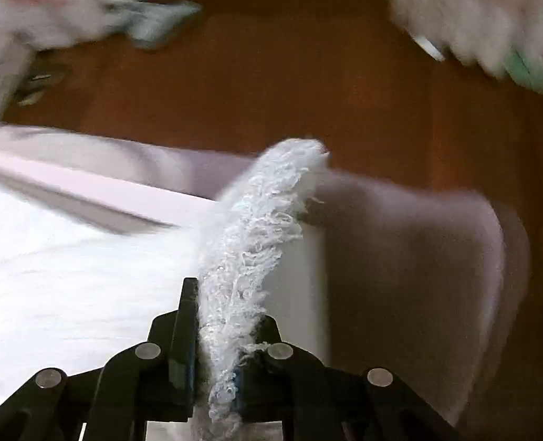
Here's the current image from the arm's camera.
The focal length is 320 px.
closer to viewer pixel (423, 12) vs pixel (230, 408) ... Pixel (230, 408).
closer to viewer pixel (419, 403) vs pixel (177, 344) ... Pixel (419, 403).
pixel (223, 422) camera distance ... 8 cm.
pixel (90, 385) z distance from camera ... 7 cm.
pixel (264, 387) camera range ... 8 cm.
